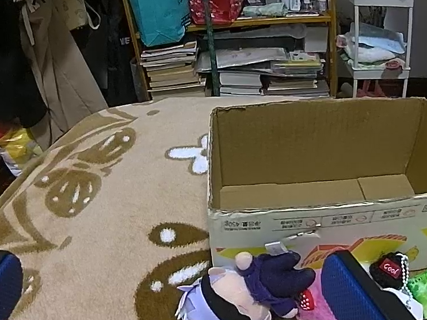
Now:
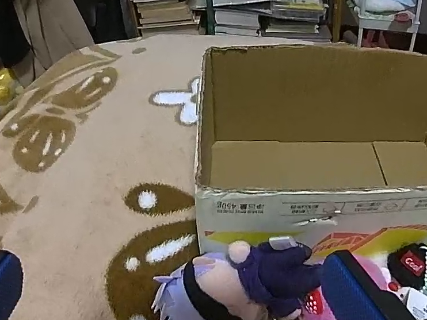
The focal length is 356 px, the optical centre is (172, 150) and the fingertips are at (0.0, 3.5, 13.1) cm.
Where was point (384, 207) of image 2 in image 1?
[355, 219]
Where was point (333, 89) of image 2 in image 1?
[318, 136]
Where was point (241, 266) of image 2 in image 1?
[246, 273]
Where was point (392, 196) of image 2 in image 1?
[360, 209]
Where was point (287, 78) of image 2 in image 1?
[279, 130]
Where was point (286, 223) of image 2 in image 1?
[279, 237]
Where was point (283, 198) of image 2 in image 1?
[274, 215]
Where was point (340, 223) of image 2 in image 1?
[323, 235]
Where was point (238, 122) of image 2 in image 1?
[241, 168]
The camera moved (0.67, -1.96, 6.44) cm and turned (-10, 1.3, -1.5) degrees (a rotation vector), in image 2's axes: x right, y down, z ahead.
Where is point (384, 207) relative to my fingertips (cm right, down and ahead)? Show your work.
In image 1: (355, 219)
Lens distortion: too large to triangulate
Depth by eye ≈ 17.8 cm
Right of the camera ≈ 12.3 cm
Down from the camera ≈ 3.3 cm
From the fingertips = (right, down, depth) - fingertips = (12.3, 3.3, 17.8) - (0.0, 3.5, 13.1) = (12.3, -0.2, 4.7) cm
Is that point where the fingertips would close? no
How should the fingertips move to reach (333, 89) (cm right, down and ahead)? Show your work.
In image 1: (318, 136)
Lens distortion: too large to triangulate
Depth by eye ≈ 29.0 cm
Right of the camera ≈ 14.3 cm
Down from the camera ≈ -5.4 cm
From the fingertips = (right, down, depth) - fingertips = (14.3, -5.4, 29.0) - (0.0, 3.5, 13.1) = (14.3, -8.9, 15.9) cm
Is that point where the fingertips would close? no
